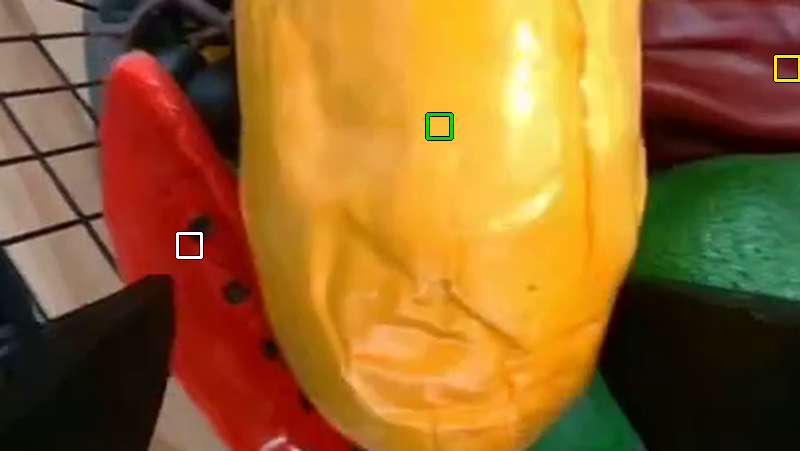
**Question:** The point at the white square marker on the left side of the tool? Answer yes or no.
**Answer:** yes

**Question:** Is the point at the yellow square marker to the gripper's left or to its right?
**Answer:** right

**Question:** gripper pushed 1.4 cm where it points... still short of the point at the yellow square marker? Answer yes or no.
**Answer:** yes

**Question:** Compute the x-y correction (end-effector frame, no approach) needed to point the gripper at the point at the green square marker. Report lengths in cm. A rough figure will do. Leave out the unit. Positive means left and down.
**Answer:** (0, -3)

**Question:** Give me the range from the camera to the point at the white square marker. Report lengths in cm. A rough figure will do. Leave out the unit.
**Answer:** 12

